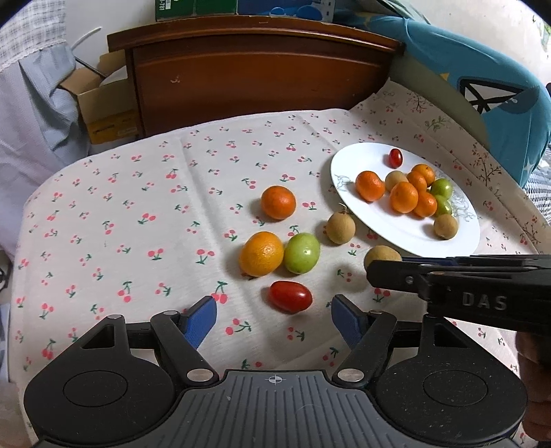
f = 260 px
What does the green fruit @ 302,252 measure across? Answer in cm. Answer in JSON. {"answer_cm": 2.9}
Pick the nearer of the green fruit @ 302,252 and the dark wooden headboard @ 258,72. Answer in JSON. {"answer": "green fruit"}
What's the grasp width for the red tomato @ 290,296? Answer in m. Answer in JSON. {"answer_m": 0.023}
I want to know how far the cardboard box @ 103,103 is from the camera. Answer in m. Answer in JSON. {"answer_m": 0.380}
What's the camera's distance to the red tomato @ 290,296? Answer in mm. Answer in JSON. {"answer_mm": 175}
